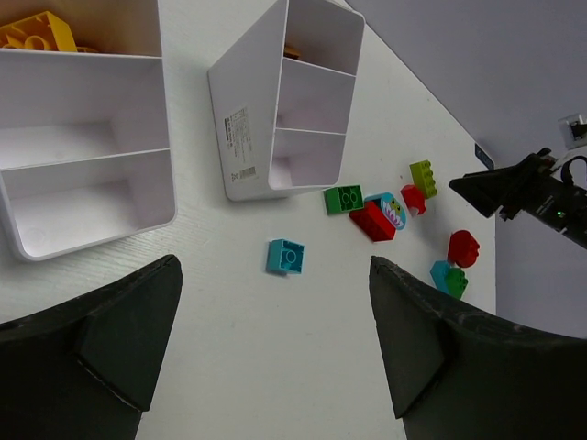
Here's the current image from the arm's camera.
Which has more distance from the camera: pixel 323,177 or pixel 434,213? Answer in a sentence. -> Of the pair pixel 434,213 and pixel 323,177, the one farther out is pixel 434,213.
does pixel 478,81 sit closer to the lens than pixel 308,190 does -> no
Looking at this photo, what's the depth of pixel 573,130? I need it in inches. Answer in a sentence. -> Relative to the camera, pixel 573,130 sits at a depth of 17.5 in.
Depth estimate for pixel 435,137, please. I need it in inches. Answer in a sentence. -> In camera coordinates, pixel 435,137 has a depth of 26.8 in.
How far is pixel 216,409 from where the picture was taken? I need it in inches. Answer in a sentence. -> The z-distance from the camera to pixel 216,409 is 13.0 in.
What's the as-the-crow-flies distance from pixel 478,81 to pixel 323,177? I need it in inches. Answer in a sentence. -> The direct distance between pixel 478,81 and pixel 323,177 works out to 18.2 in.
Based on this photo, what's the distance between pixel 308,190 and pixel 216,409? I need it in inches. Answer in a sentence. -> The vector from pixel 308,190 to pixel 216,409 has a length of 8.9 in.
